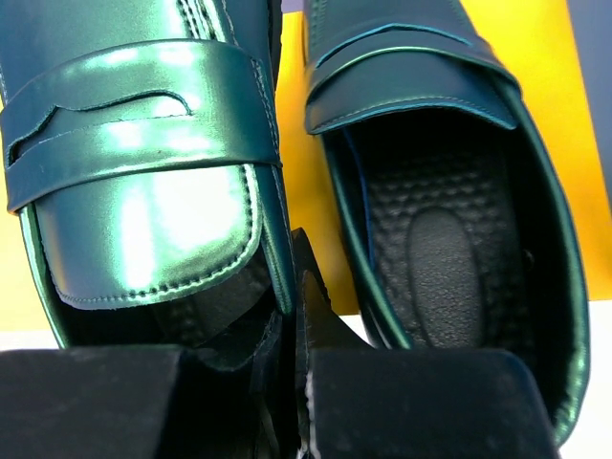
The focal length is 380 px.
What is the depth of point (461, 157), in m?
0.18
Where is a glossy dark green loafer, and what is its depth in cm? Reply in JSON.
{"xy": [462, 248], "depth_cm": 17.5}
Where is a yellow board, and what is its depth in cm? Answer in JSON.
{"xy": [530, 35], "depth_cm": 22.7}
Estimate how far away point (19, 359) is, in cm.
3.4
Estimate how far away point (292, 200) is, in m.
0.23
